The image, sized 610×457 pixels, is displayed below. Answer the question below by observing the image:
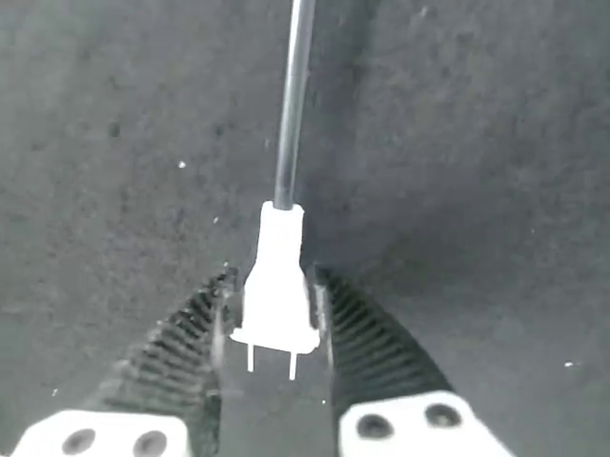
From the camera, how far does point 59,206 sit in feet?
0.420

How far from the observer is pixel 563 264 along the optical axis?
13.2 centimetres

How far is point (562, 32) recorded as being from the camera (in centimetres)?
10.3

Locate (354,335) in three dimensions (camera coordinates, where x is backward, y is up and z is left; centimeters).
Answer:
(-9.9, -2.6, -1.2)

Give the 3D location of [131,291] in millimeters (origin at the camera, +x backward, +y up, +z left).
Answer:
(-141, -23, 55)

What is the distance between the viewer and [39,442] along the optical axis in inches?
2.86

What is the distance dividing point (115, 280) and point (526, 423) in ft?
0.519

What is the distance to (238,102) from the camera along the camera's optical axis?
113mm

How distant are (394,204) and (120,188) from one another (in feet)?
0.258

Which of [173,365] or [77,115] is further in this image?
[77,115]

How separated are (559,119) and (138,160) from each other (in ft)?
0.370

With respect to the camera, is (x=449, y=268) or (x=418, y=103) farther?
(x=449, y=268)

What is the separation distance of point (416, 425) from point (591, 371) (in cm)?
11.4

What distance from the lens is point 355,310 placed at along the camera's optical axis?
0.353ft

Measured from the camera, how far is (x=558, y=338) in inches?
5.72

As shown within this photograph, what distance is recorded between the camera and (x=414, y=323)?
14.4cm

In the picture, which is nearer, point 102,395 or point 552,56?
point 102,395

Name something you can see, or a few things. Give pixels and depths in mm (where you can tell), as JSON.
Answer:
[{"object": "white two-prong plug", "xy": [277, 305], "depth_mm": 121}, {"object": "black cord", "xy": [291, 106]}]
